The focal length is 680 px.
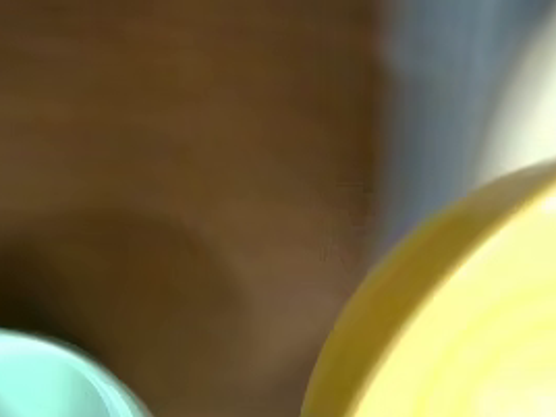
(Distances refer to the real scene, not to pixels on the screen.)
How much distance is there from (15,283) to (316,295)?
11.8 cm

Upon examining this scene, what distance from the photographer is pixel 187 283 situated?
0.888 feet

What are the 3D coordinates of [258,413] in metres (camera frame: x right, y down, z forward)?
(-0.008, 0.086, 0.277)

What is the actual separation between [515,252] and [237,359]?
0.179m

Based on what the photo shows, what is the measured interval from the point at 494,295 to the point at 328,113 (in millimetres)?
168

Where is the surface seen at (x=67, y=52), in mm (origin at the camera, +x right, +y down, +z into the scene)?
(-79, -58, 260)

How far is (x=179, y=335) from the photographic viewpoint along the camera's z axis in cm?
27.1

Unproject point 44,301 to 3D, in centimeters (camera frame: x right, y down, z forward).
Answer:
(-9.1, 3.7, 26.4)

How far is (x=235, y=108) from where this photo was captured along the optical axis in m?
0.269

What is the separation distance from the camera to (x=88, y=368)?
26.0 centimetres

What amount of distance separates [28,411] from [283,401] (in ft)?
0.333

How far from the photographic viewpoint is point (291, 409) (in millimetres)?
279

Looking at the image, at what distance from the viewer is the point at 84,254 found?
0.265 meters

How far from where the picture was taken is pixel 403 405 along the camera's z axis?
0.115 metres

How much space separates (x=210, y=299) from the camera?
272 millimetres

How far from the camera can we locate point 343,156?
27.6 centimetres

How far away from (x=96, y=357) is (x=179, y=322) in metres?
0.035

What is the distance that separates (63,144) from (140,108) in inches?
1.26
